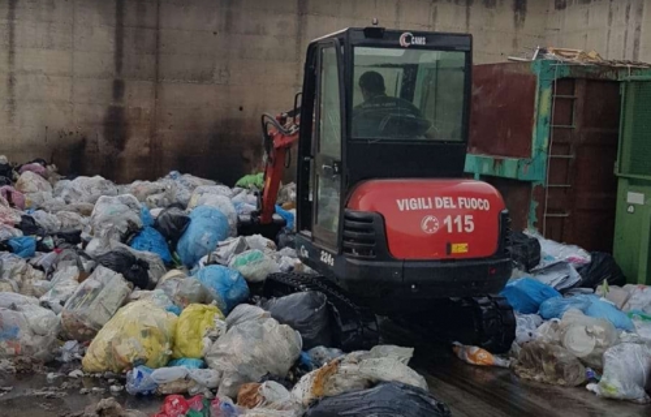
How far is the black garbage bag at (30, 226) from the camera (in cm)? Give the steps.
Endpoints: (21, 215), (42, 235)
Real size ≈ 33.5 cm
Size in the image = √((42 − 21)² + (235 − 215)²) = 29 px
Focal length ≈ 830 px
Depth = focal length × real size / size in the image = 830 × 33.5 / 29 = 958.8 cm
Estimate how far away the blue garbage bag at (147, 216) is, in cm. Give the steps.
Endpoints: (143, 204), (150, 226)
Real size ≈ 25.3 cm
Size in the image = √((150 − 143)² + (226 − 204)²) = 23 px
Depth = focal length × real size / size in the image = 830 × 25.3 / 23 = 913.0 cm
